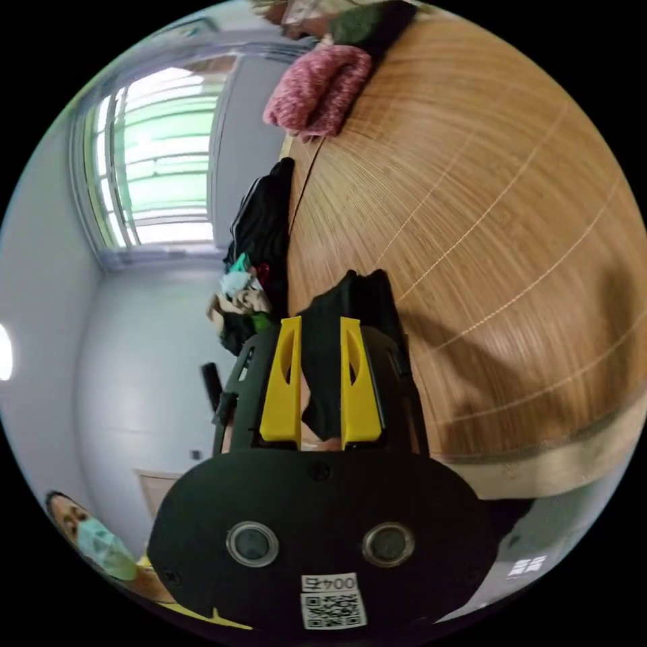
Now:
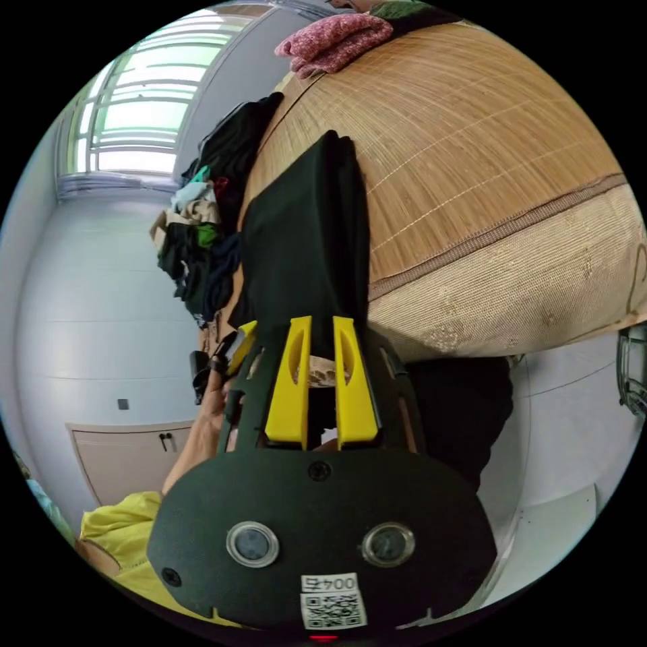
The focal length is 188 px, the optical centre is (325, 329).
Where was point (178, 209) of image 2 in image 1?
[229, 297]
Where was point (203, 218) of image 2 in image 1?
[255, 307]
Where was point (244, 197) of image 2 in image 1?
[288, 284]
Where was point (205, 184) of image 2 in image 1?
[249, 274]
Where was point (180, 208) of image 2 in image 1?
[230, 296]
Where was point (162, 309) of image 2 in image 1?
[229, 366]
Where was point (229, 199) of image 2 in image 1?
[275, 285]
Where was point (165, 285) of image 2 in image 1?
hidden
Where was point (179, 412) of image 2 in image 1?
hidden
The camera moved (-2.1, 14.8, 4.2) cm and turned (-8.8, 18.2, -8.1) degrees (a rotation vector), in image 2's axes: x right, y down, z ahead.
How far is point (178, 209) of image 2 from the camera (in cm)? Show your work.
Same point in image 1: (229, 297)
Lens distortion: too large to triangulate
Estimated depth: about 49.0 cm
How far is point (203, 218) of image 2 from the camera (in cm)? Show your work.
Same point in image 1: (255, 307)
Lens distortion: too large to triangulate
Estimated depth: about 49.5 cm
